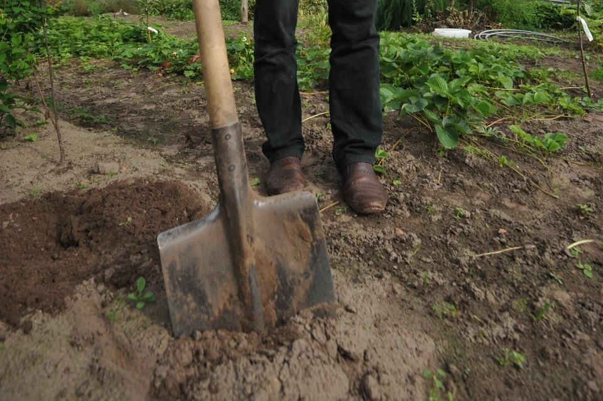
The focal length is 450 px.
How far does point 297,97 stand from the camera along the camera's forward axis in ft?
7.04

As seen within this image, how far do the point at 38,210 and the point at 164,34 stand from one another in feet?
13.2

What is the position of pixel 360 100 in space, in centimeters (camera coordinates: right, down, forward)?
(27, -45, 202)

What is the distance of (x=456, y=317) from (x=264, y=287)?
2.04 ft

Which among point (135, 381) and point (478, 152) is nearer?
point (135, 381)

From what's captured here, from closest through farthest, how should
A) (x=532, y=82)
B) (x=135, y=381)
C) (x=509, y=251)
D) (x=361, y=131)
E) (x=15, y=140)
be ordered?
(x=135, y=381) < (x=509, y=251) < (x=361, y=131) < (x=15, y=140) < (x=532, y=82)

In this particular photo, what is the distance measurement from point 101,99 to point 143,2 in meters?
2.98

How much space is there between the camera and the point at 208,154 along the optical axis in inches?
97.6

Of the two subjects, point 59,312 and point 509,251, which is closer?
point 59,312

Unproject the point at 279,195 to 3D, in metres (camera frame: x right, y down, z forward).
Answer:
(-0.07, -0.02, 1.42)

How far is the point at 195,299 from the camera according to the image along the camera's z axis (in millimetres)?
1331

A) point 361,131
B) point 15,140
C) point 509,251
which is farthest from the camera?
point 15,140

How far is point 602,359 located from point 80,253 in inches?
67.9

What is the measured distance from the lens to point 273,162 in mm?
2141

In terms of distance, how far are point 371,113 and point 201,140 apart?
1090 millimetres

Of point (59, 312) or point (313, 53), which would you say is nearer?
point (59, 312)

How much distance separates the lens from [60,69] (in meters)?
4.35

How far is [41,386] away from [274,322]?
647 mm

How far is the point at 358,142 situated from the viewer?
6.73 ft

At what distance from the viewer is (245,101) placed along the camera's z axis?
126 inches

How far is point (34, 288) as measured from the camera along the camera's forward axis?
1476 millimetres

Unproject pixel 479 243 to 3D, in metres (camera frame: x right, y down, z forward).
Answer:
(0.70, 0.17, 1.77)

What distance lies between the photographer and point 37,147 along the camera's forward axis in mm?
2457
